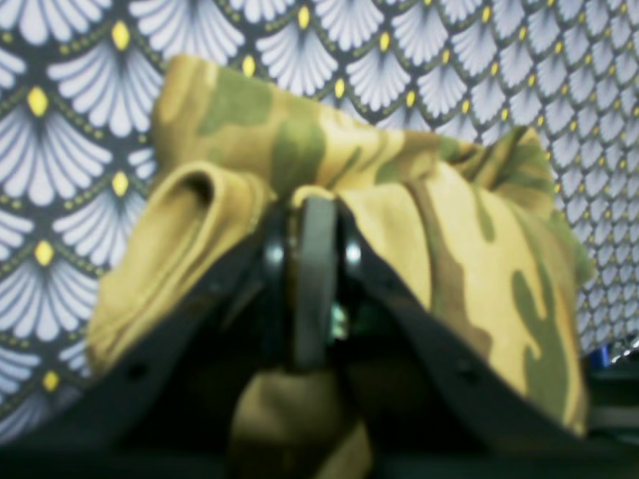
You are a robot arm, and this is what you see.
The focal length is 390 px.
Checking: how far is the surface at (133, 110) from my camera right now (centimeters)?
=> 11.1
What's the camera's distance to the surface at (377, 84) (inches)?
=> 6.3
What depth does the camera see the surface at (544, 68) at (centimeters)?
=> 22.8
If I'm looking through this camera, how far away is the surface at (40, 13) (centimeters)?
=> 9.4
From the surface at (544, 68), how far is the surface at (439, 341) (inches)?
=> 8.6
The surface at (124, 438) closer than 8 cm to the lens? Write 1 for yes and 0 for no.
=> 1
